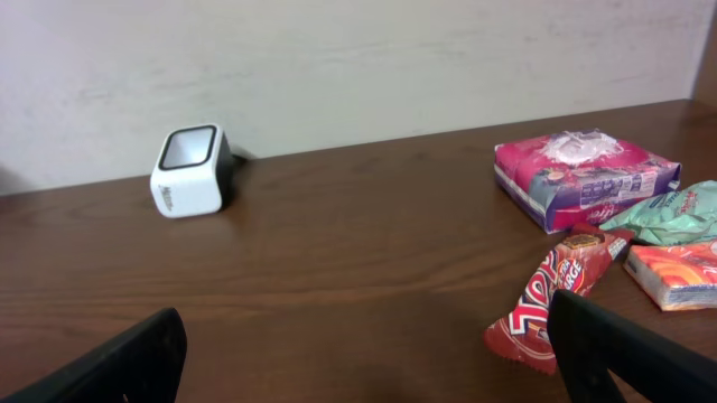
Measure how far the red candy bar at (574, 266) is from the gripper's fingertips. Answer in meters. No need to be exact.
0.27 meters
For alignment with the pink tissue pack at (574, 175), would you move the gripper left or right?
Right
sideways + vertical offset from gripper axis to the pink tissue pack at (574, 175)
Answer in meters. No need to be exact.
0.21 meters to the right / 0.05 meters down
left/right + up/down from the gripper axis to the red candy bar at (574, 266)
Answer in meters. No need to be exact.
0.18 meters to the right / 0.10 meters down
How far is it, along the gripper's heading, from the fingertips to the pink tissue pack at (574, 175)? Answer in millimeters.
254 millimeters
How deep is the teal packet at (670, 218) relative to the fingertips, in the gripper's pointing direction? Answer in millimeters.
194 millimeters
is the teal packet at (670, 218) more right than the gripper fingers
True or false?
True
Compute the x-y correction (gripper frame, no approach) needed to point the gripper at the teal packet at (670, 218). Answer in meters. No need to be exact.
0.26 meters to the right / 0.07 meters down
